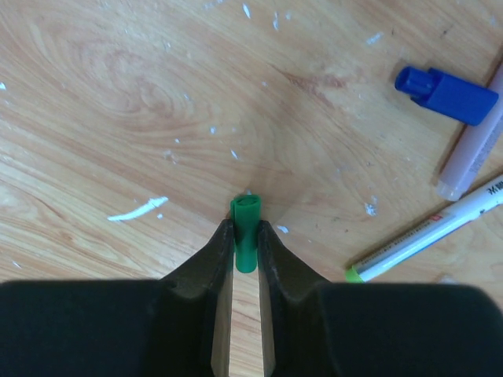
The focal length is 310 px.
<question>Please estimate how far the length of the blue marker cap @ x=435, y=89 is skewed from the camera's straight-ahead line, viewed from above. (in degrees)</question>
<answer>72</answer>
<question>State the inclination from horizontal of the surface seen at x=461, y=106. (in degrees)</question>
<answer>1</answer>
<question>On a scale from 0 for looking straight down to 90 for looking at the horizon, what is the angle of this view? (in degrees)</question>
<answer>31</answer>
